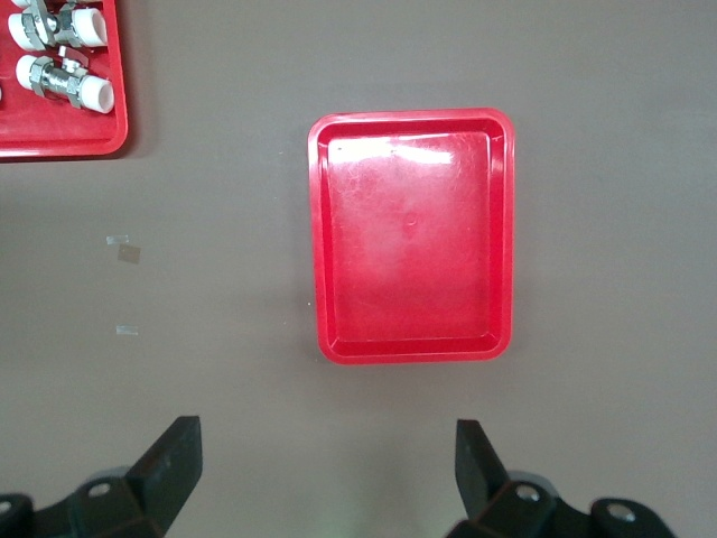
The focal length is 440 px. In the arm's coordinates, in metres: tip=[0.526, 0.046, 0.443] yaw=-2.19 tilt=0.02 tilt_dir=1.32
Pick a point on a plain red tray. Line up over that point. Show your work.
Plain red tray: pixel (316, 248)
Where the gripper would land: (357, 273)
Offset right in the image ≈ -0.053 m
Offset up in the image ≈ 0.038 m
Image right, in the arm's axes = (cos(yaw), sin(yaw)) = (cos(-2.19), sin(-2.19)) = (-0.580, -0.814)
Image up, in the arm's axes = (-sin(yaw), cos(yaw)) = (0.814, -0.580)
Move = offset right × image right + offset up × image up = -0.053 × (-0.580, -0.814) + 0.038 × (0.814, -0.580) = (0.062, 0.021) m
New position = tip + move = (0.526, 0.046) + (0.062, 0.021) = (0.588, 0.067) m
Length of the move = √(0.062² + 0.021²) = 0.065 m
Already lined up (within 0.02 m)? 0.065 ≥ 0.02, so no
